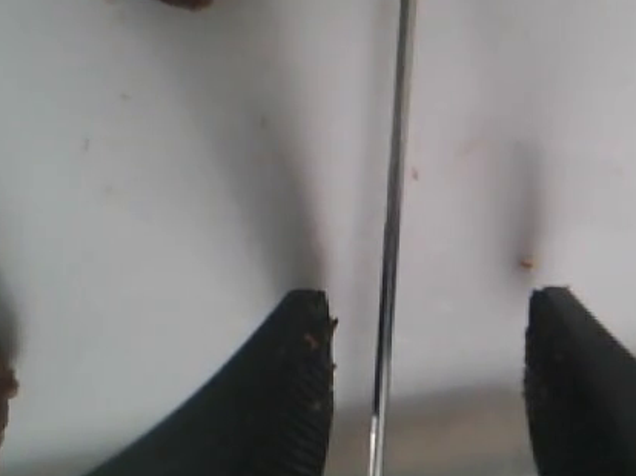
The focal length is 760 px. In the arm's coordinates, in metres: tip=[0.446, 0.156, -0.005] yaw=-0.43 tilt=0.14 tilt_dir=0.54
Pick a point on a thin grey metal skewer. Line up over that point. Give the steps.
Thin grey metal skewer: at (386, 310)
Going straight down, the gripper lands at: (424, 305)
Error right in the picture ~ -0.007 m
Error up in the picture ~ 0.000 m
Picture right, in the arm's axes = (cos(yaw), sin(yaw)) = (cos(-0.43), sin(-0.43)) = (0.909, -0.417)
Picture up, in the arm's axes = (-sin(yaw), cos(yaw)) = (0.417, 0.909)
Move = error right * picture right + error up * picture up = -0.007 * (0.909, -0.417) + 0.000 * (0.417, 0.909) = (-0.006, 0.003) m
Target = tip + move = (0.446, 0.156) + (-0.006, 0.003) = (0.440, 0.159) m
Distance to move = sqrt((-0.006)**2 + 0.003**2) = 0.007 m
Lined up already (within 0.02 m)? 0.007 < 0.02, so yes
